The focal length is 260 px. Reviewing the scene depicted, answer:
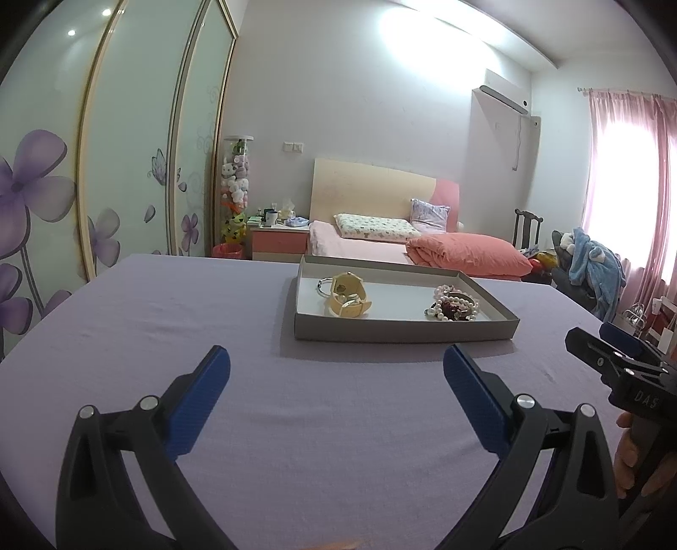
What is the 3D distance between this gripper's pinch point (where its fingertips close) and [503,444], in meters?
0.093

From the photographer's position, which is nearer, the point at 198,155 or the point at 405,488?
the point at 405,488

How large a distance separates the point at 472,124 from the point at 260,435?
304.0 cm

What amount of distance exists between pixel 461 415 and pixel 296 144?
229.4 centimetres

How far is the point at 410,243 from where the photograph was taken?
173.3 centimetres

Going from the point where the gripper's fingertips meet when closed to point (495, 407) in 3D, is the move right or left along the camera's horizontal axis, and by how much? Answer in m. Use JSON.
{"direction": "right", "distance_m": 0.050}

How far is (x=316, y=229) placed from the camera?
2.045m

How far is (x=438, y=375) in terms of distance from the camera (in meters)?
0.257

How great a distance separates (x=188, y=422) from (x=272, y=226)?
6.703 ft

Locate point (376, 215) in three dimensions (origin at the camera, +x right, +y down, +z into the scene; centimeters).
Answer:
(36.1, -55.1, 233.1)

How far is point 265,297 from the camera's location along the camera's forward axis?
37.5cm

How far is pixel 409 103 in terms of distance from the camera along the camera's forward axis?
2.018 m

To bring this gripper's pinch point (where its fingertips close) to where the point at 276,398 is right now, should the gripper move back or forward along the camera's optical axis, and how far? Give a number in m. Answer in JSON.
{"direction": "forward", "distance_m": 0.077}

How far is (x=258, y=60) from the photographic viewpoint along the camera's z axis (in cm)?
165.7

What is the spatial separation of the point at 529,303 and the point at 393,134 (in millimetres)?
2153

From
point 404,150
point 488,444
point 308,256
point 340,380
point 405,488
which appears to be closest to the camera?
point 488,444

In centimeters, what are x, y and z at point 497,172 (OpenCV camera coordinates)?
(184.0, -118.3, 240.0)

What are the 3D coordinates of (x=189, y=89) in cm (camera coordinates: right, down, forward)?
(-91.9, -115.9, 110.4)

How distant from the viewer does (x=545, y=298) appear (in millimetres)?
520

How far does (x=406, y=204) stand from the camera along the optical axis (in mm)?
2332

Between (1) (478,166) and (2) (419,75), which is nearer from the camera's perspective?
(2) (419,75)

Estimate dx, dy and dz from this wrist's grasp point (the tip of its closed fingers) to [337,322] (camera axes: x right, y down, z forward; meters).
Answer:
(0.000, 0.016, 0.153)

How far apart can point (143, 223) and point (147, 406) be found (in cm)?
135.0

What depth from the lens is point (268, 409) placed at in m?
0.195

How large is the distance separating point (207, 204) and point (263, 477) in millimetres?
2229

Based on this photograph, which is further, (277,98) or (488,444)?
(277,98)

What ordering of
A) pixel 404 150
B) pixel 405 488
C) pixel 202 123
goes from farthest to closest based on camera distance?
pixel 404 150 > pixel 202 123 > pixel 405 488
